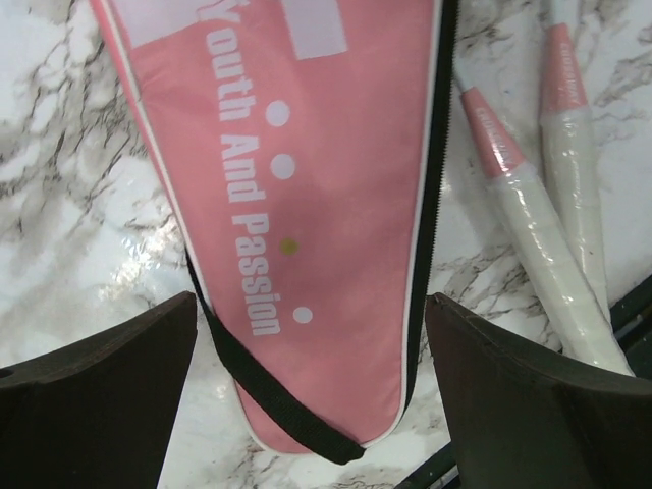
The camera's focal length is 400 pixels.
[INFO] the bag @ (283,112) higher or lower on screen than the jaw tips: higher
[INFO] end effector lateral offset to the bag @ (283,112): 1.4 centimeters left
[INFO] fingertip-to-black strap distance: 11.7 centimeters
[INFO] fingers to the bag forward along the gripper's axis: 8.5 centimeters
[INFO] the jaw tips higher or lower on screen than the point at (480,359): higher
